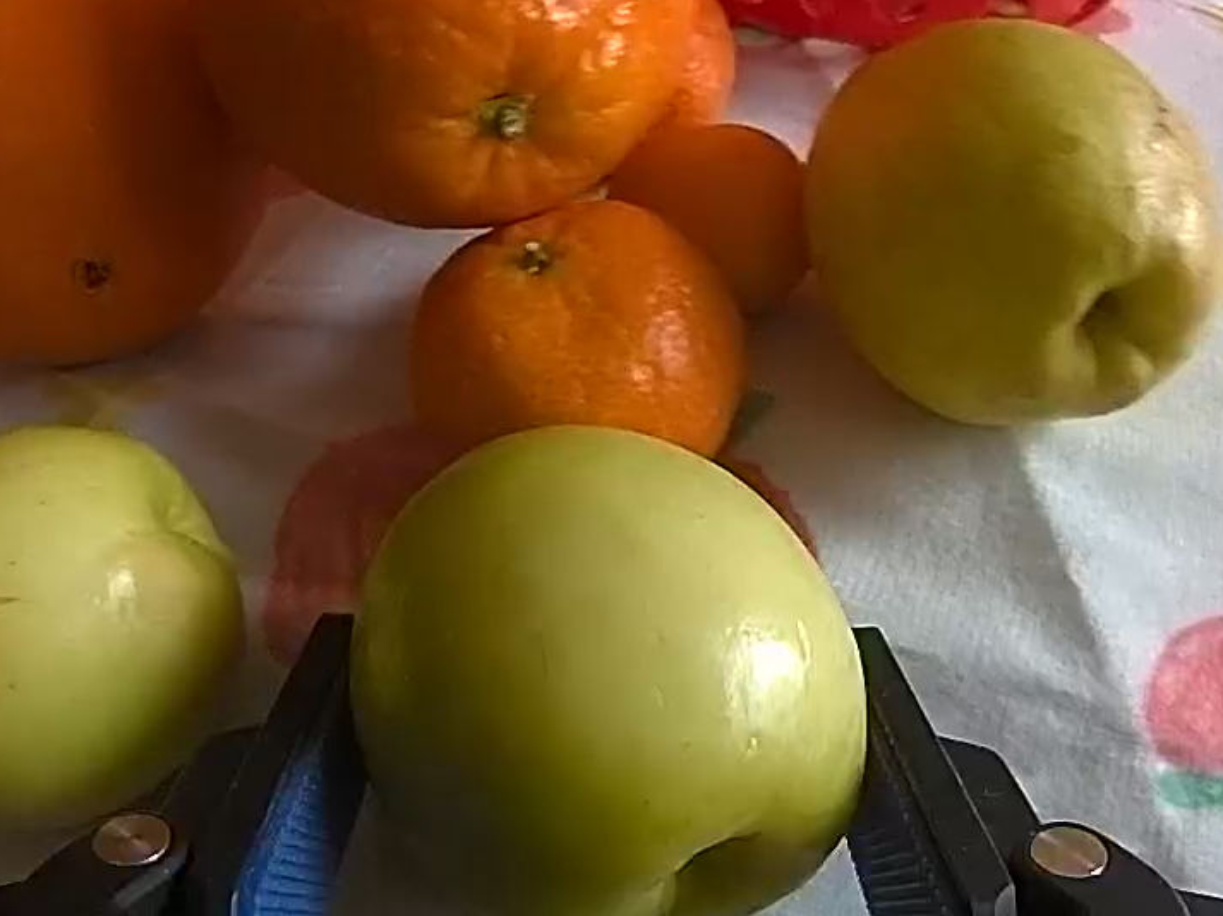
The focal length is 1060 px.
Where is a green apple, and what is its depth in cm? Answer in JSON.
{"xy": [601, 671], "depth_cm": 8.2}
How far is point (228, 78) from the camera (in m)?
0.136
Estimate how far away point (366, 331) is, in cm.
18.7
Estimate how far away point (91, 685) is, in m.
0.101
